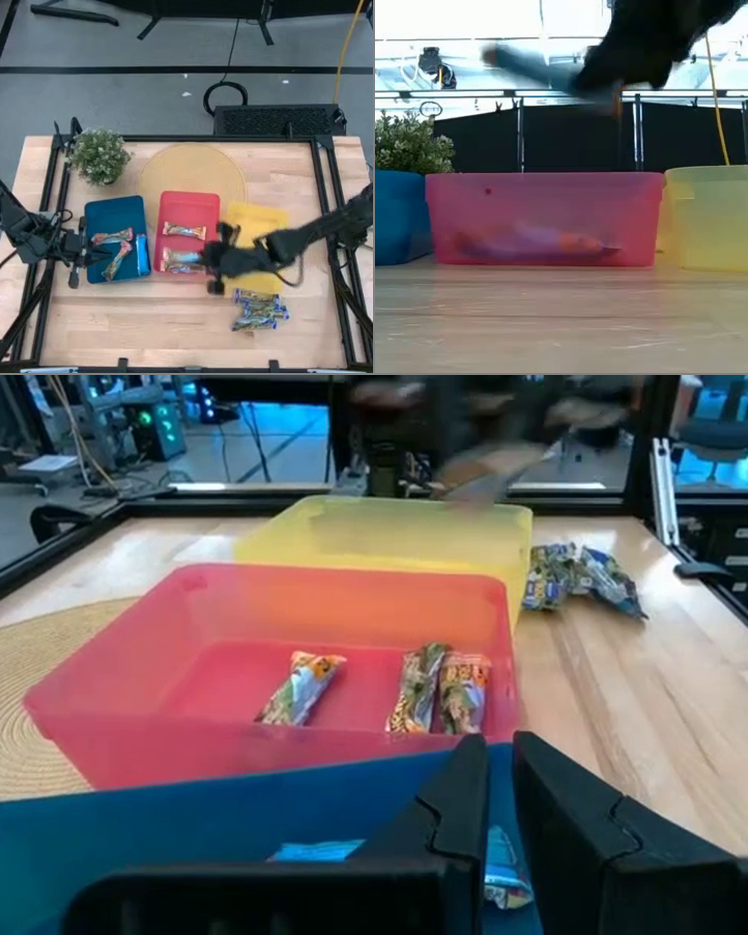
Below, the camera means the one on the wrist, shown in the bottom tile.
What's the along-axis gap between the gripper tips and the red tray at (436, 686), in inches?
About 8.8 in.

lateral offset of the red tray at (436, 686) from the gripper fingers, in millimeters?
Close to 19 mm left.

